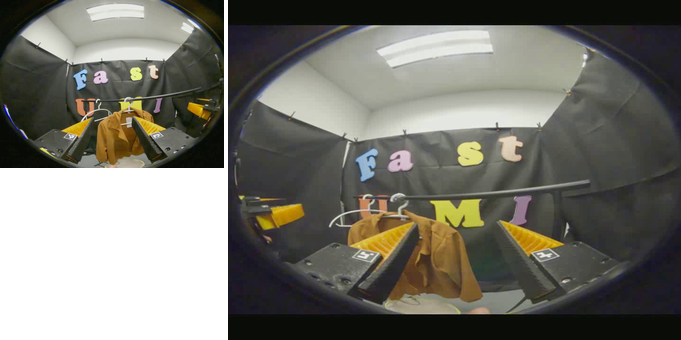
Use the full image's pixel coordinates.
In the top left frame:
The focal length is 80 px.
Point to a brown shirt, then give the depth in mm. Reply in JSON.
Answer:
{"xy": [117, 138], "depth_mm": 335}

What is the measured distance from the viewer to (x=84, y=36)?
1756mm

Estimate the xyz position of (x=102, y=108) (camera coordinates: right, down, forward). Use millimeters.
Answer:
(-123, 339, 890)

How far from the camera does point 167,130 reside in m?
0.063

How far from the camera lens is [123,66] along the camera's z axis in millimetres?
1087

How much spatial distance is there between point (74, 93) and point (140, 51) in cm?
168.0

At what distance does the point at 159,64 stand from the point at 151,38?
1.436m

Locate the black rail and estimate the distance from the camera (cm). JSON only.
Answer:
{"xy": [151, 97], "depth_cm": 35.0}

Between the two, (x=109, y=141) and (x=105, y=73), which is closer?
(x=109, y=141)

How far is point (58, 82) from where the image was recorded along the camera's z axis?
89.8 centimetres

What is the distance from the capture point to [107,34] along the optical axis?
68.84 inches

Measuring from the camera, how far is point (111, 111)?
86.7 centimetres

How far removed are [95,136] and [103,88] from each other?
2.517 feet

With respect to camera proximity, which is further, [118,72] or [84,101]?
[118,72]

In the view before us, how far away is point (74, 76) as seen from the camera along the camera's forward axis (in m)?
1.078

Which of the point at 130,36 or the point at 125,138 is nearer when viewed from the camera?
the point at 125,138

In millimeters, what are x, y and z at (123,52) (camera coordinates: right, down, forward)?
(260, -852, 1635)

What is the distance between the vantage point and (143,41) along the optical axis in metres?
1.706

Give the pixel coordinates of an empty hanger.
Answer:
(99, 109)

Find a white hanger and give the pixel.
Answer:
(129,110)

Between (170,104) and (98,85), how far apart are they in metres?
1.128
